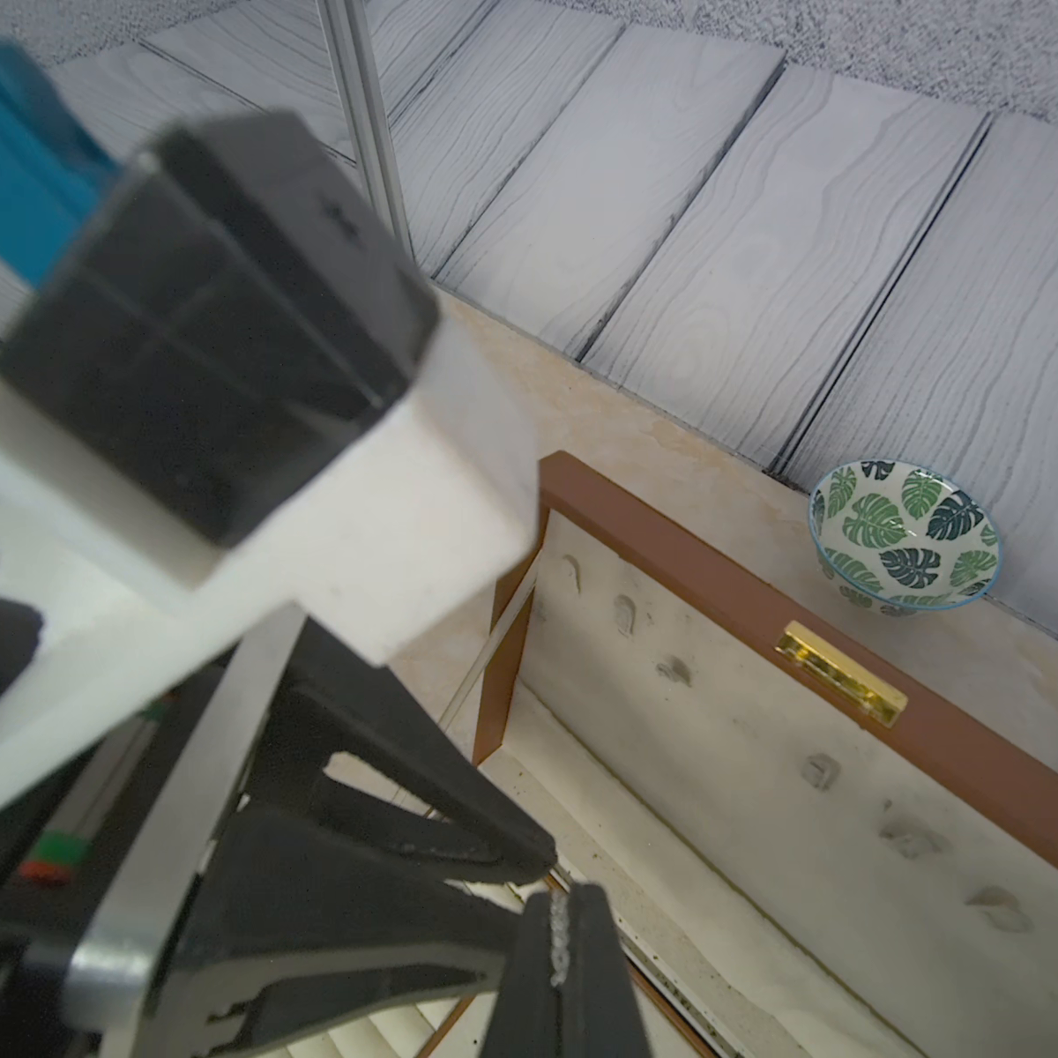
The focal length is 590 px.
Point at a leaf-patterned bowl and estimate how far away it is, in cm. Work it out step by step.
Location: (905, 538)
Edge pixels: (893, 460), (917, 611)
Size in pixels = sqrt((917 - 893)**2 + (611 - 460)**2) = 153 px
Actual size ~ 10.2 cm
Distance = focal length * actual size / size in pixels = 590 * 10.2 / 153 = 39.3 cm
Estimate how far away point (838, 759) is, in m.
0.168
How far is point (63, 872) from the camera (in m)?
0.081
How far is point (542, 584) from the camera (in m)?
0.231
